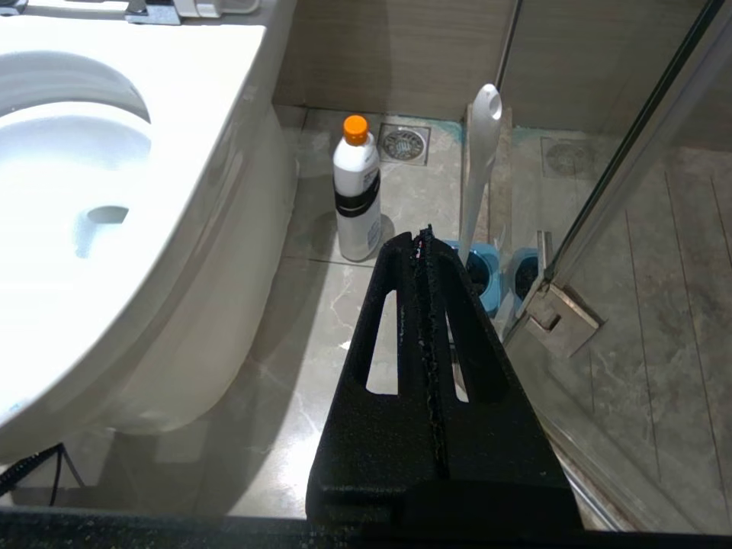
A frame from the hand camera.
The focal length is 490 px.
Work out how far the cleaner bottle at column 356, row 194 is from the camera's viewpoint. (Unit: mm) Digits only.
685
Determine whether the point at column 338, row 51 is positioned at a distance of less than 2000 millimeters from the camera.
Yes
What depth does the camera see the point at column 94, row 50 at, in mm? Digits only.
486
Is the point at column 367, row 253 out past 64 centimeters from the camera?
Yes
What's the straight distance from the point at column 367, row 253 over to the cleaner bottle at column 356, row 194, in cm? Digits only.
15.4
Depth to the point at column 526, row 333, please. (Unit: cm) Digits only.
50.8
